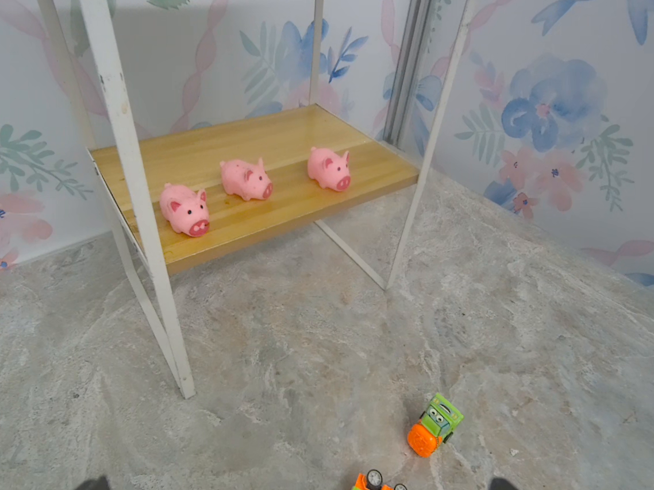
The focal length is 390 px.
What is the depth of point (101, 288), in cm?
48.8
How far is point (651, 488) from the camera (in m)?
0.36
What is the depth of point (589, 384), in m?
0.43
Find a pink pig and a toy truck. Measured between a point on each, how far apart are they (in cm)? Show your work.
Pink pig: at (183, 205), depth ~ 29.6 cm
Toy truck: at (436, 425), depth ~ 34.4 cm
Difference across the image ~ 27.4 cm
Depth difference = 34.4 - 29.6 = 4.8 cm
Distance = sqrt(difference across the image**2 + depth difference**2) = sqrt(27.4**2 + 4.8**2) = 27.8 cm
